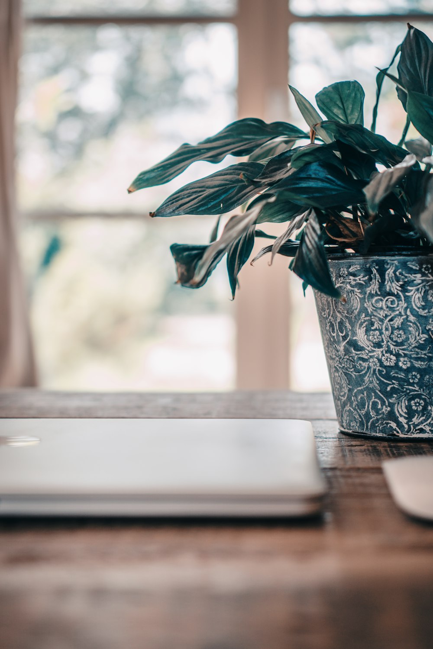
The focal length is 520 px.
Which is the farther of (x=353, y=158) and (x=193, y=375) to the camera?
(x=193, y=375)

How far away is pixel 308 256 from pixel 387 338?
0.39 feet

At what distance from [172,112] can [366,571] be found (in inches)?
83.6

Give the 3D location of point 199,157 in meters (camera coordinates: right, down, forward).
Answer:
(-0.02, -0.16, 0.50)

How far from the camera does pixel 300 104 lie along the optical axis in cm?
50

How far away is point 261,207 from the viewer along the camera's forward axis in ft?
1.20

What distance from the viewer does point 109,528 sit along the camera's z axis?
0.28 meters

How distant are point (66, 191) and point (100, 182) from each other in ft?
0.48

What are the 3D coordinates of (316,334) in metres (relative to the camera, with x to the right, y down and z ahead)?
(0.41, 0.04, 2.15)

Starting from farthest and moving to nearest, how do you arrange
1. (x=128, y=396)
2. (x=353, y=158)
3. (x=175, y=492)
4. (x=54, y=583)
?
(x=128, y=396) > (x=353, y=158) > (x=175, y=492) > (x=54, y=583)

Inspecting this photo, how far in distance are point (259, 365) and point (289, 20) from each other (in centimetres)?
138

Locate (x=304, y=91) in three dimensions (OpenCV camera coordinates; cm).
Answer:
(35, -94, 209)

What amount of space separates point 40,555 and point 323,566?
136 mm

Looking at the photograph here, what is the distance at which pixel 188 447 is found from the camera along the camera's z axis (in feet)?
1.20

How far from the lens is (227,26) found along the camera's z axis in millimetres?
2088

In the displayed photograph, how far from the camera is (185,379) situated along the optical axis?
7.41 ft

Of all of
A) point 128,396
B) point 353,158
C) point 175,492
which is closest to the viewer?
point 175,492

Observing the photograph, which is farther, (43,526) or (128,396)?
(128,396)

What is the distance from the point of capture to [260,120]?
0.53m

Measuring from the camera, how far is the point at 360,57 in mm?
2062

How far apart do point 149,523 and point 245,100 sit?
205 cm

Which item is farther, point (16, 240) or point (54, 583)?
point (16, 240)

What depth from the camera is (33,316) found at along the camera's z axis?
2244 millimetres
